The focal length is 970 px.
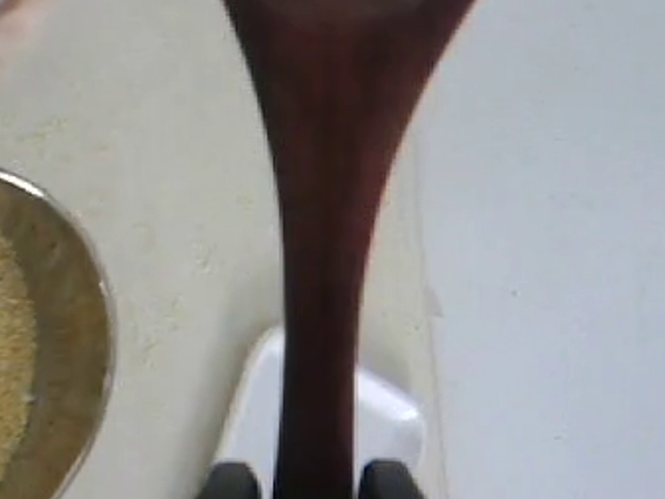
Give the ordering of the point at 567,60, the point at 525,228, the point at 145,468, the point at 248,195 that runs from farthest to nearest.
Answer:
the point at 525,228, the point at 567,60, the point at 248,195, the point at 145,468

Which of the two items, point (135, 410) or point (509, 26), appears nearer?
point (135, 410)

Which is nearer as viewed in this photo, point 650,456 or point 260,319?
point 260,319

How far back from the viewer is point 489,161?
61.6 centimetres

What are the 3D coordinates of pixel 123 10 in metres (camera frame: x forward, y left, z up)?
(0.446, 0.095, 0.109)

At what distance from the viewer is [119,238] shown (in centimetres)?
45.3

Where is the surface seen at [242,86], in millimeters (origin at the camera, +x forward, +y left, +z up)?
(514, 47, 86)

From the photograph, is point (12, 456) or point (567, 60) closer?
point (12, 456)

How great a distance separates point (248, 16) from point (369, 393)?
20.83 inches

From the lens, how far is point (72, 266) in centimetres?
36.2

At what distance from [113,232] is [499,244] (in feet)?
0.902

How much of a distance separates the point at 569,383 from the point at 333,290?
550 mm

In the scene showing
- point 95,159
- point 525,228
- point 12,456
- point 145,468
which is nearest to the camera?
point 12,456

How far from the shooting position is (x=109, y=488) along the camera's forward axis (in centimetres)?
45.8

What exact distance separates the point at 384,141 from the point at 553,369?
1.811 ft

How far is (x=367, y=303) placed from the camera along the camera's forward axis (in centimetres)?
61.7

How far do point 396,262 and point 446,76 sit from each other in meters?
0.123

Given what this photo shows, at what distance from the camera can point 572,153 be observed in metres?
0.579

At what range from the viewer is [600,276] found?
59.0 cm

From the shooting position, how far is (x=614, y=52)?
1.796ft

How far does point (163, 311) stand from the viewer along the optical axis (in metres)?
0.478

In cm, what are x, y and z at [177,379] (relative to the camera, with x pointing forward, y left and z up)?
(48.8, 7.8, -6.5)

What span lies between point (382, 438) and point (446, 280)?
0.377 ft
